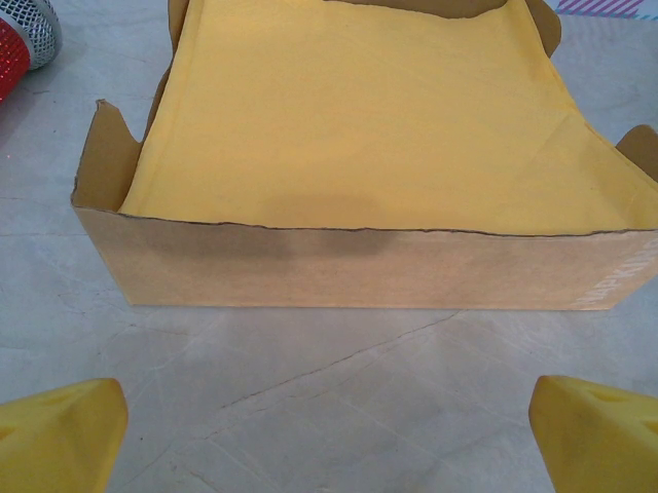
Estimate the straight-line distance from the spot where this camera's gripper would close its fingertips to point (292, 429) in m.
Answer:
0.05

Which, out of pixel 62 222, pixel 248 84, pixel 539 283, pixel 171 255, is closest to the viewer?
pixel 171 255

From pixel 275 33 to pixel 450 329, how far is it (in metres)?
0.18

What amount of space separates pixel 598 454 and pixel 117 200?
5.98 inches

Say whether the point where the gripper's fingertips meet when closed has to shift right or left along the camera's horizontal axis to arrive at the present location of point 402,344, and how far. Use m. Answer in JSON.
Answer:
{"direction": "right", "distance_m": 0.030}

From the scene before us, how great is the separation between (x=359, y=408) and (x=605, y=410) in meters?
0.08

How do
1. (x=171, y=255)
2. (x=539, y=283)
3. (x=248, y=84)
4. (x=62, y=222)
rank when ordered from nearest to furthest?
(x=171, y=255) → (x=539, y=283) → (x=62, y=222) → (x=248, y=84)

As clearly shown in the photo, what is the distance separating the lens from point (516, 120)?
20.7 centimetres

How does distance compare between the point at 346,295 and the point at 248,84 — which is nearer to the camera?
the point at 346,295

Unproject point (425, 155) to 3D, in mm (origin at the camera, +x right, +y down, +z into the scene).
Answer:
(47, -42, 185)

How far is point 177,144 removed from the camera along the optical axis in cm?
17.3

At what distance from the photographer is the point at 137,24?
0.29 metres

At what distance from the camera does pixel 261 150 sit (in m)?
0.18

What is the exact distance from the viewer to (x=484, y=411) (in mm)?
145

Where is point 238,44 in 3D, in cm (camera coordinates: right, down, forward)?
(-4.6, -10.9, 21.6)

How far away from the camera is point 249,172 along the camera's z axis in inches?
6.59

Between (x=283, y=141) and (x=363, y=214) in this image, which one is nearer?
(x=363, y=214)

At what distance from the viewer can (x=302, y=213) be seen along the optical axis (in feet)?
0.52

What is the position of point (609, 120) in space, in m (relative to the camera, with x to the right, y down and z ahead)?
(0.193, -0.086, 0.270)

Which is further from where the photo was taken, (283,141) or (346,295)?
(283,141)

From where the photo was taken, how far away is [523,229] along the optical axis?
161 mm

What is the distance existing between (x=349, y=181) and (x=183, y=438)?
11.4cm

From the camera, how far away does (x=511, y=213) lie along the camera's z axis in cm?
16.6

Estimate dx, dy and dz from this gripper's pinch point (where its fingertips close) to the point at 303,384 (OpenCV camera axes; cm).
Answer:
(-0.8, 1.4, 5.2)

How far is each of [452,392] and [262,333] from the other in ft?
0.24

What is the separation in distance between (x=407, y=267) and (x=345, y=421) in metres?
0.06

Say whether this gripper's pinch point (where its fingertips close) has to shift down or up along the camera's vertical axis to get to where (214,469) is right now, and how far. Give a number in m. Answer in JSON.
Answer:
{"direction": "down", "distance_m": 0.035}
